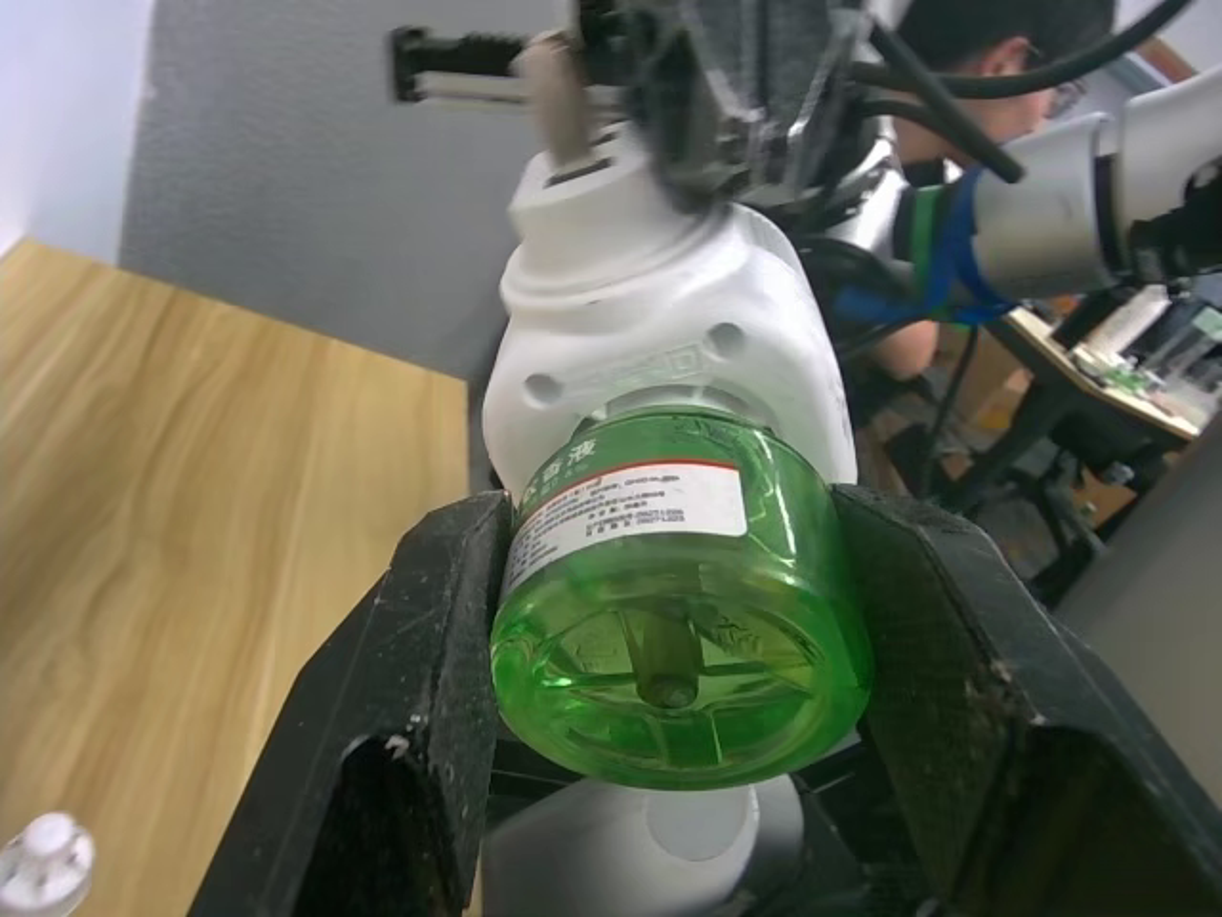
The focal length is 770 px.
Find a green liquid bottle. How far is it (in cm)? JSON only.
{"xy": [669, 612], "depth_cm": 7.8}
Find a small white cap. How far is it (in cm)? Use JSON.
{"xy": [42, 862], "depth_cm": 23.5}
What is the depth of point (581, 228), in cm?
11.0
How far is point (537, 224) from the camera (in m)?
0.112
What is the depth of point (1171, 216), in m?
0.253
